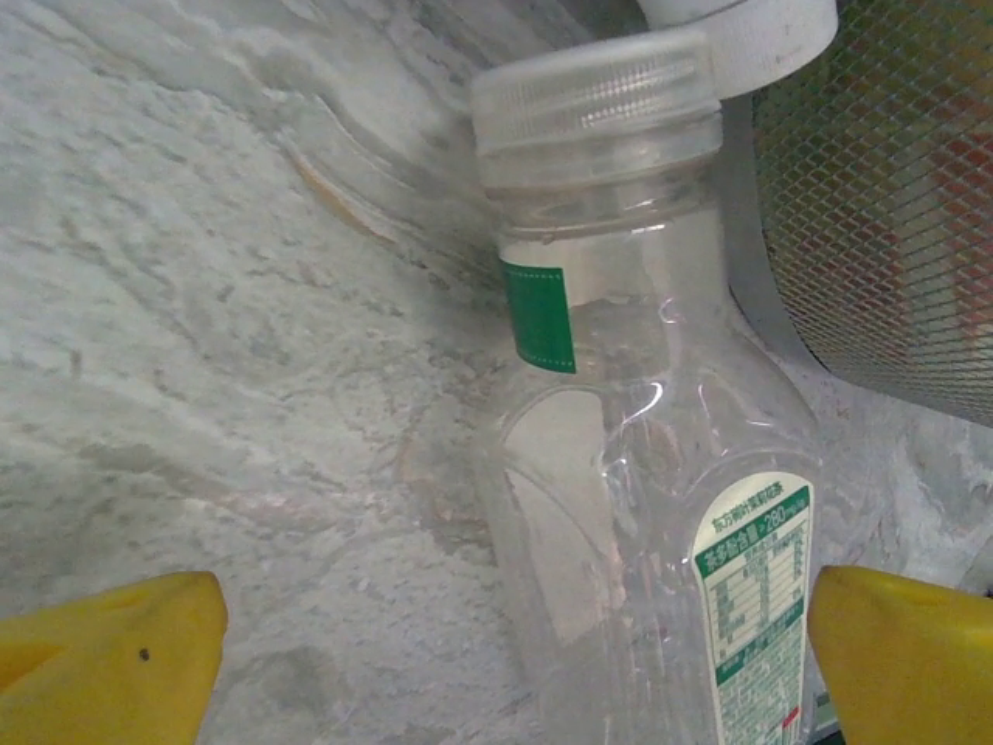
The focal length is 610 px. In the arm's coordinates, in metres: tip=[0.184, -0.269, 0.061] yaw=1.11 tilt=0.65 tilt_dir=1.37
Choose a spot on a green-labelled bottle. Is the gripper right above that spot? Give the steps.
Green-labelled bottle: at (652, 467)
Spot straight below the gripper: (380, 486)
Offset right in the image ≈ 0.027 m
Offset up in the image ≈ 0.015 m
Image right, in the arm's axes = (cos(yaw), sin(yaw)) = (cos(1.11), sin(1.11)) = (0.445, 0.896)
Image up, in the arm's axes = (-sin(yaw), cos(yaw)) = (-0.896, 0.445)
Move = offset right × image right + offset up × image up = 0.027 × (0.445, 0.896) + 0.015 × (-0.896, 0.445) = (-0.001, 0.031) m
Goal = tip + move = (0.184, -0.269) + (-0.001, 0.031) = (0.183, -0.238) m
Distance to move = √((-0.001)² + 0.031²) = 0.031 m
Lined up (within 0.02 m)? 0.031 ≥ 0.02, so no
